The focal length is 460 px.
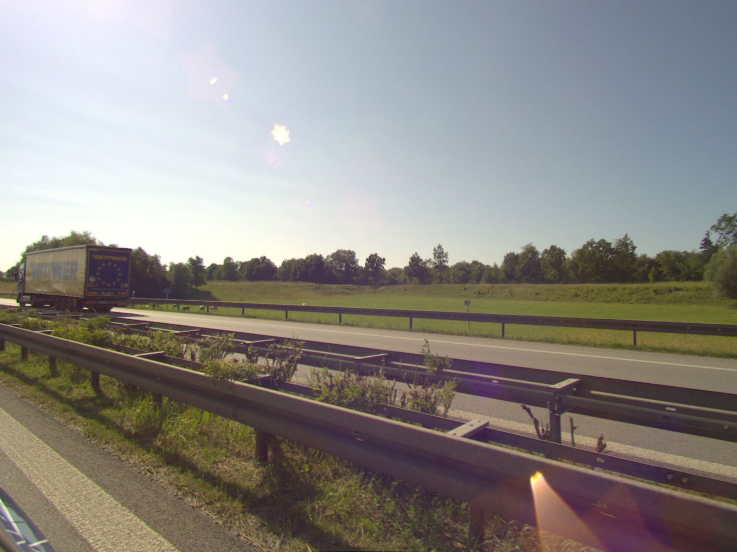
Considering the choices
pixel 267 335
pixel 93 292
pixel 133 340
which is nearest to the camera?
pixel 133 340

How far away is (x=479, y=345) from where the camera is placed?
13.1 meters

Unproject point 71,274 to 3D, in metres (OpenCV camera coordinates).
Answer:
(-18.77, -0.06, 28.86)

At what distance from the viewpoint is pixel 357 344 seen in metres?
12.8

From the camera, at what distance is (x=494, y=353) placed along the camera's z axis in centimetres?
1128

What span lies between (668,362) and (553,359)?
2.45m

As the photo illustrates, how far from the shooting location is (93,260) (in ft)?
86.4

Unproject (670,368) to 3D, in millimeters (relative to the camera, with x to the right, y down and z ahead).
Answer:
(5988, 1784, 9145)

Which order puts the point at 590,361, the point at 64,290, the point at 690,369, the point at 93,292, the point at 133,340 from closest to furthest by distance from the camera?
the point at 690,369 < the point at 590,361 < the point at 133,340 < the point at 93,292 < the point at 64,290

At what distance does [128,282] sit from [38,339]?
19430 millimetres

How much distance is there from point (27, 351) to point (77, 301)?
69.4 feet

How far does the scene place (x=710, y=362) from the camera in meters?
10.3

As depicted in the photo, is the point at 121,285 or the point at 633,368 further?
the point at 121,285

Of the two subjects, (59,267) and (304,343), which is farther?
(59,267)

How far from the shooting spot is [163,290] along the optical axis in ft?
114

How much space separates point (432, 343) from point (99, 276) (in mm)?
21178

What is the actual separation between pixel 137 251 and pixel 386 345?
20808mm

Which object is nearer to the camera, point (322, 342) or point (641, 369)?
point (641, 369)

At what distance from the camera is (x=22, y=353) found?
976 centimetres

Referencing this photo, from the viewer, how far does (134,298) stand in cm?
2752

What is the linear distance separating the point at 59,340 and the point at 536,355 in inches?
443

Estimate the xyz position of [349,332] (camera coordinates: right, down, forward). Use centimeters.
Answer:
(-70, 208, 1737)

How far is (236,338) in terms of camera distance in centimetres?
1390
